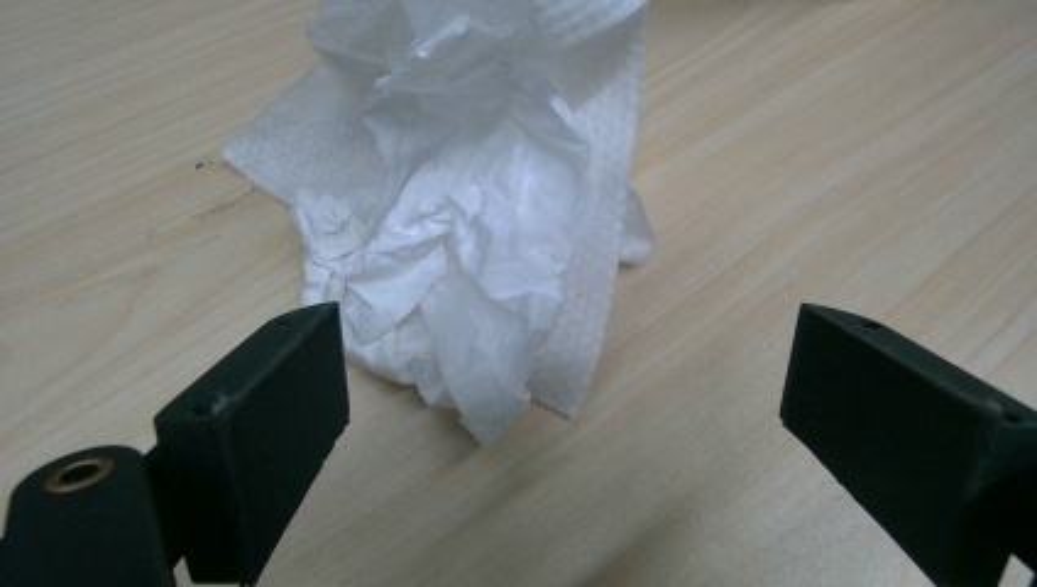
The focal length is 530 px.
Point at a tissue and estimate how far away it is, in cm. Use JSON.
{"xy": [470, 209], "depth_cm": 13.6}
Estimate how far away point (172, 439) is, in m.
0.061
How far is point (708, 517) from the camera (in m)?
0.127
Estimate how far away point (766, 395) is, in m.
0.142
